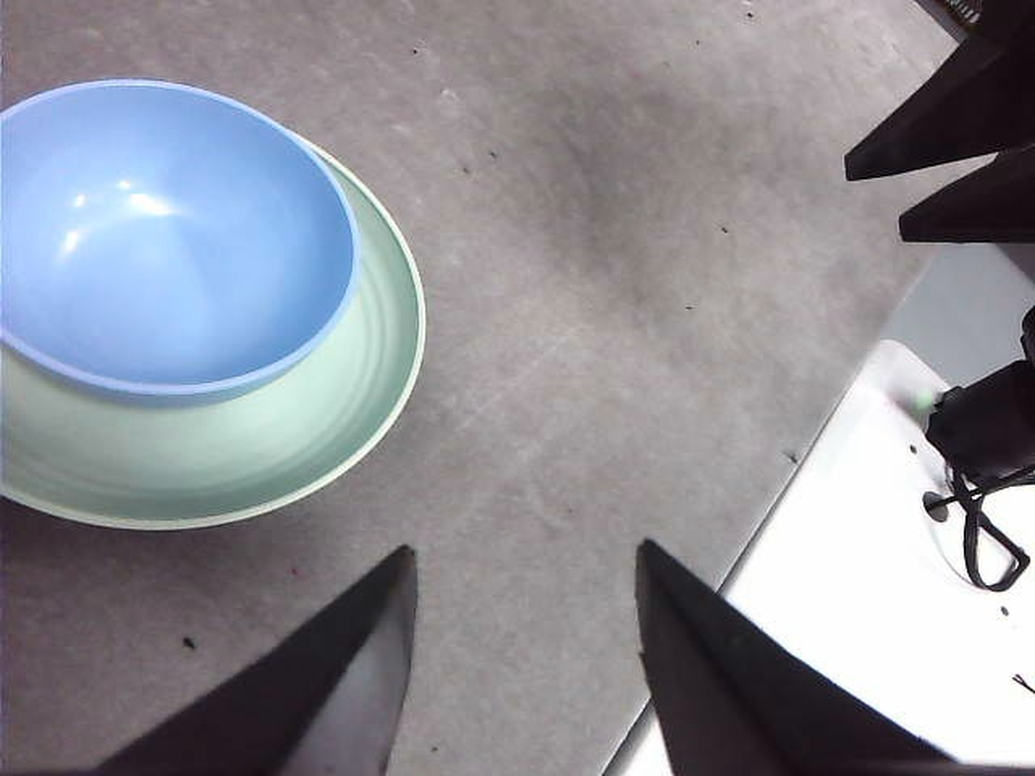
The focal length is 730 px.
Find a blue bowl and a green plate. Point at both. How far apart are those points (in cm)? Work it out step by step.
Blue bowl: pixel (164, 235), depth ≈ 29.4 cm
Green plate: pixel (348, 404), depth ≈ 30.0 cm
Difference across the image ≈ 9.9 cm
Depth difference = 30.0 - 29.4 = 0.6 cm
Total distance = √(difference across the image² + depth difference²) = √(9.9² + 0.6²) = 9.9 cm
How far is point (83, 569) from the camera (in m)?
0.26
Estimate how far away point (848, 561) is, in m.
0.41
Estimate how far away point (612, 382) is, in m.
0.40
